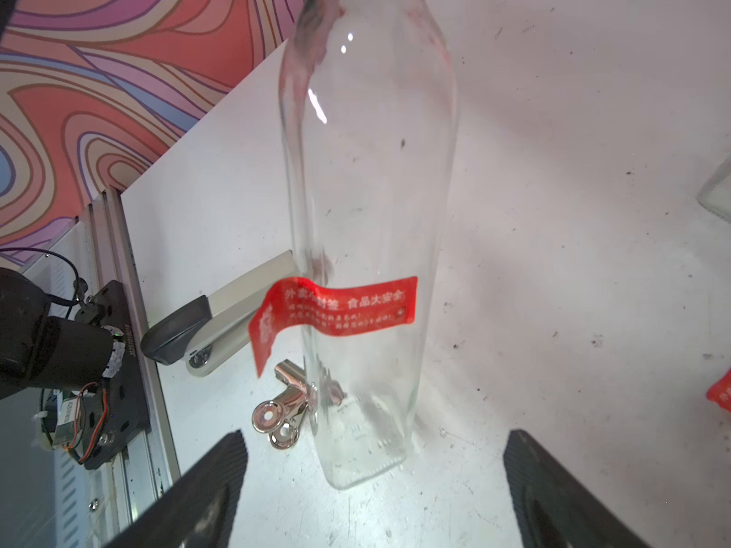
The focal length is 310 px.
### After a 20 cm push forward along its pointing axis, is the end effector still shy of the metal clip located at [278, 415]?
Nope

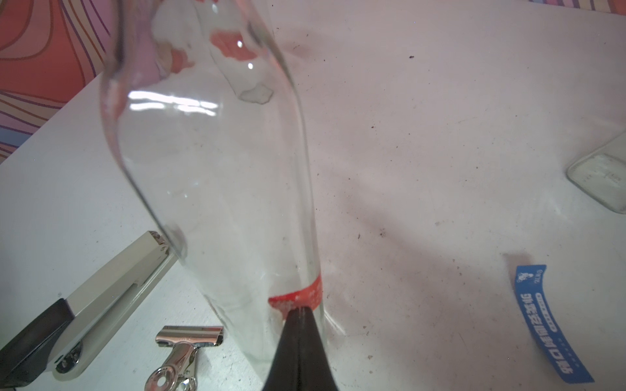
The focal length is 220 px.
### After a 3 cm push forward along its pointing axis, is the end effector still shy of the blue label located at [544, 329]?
Yep

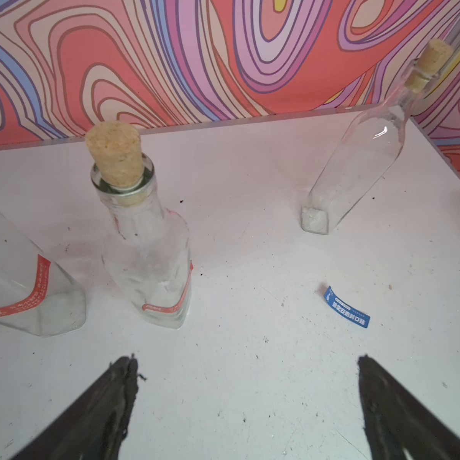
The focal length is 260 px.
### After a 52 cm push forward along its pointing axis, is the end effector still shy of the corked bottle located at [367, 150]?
Nope

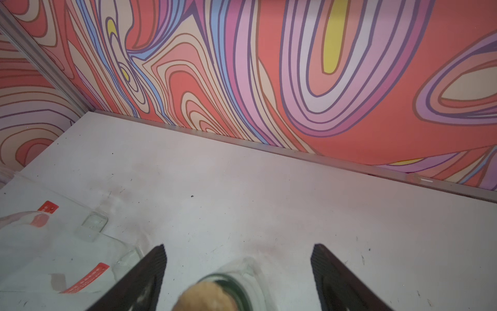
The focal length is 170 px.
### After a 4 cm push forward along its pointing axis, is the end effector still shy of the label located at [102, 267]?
Yep

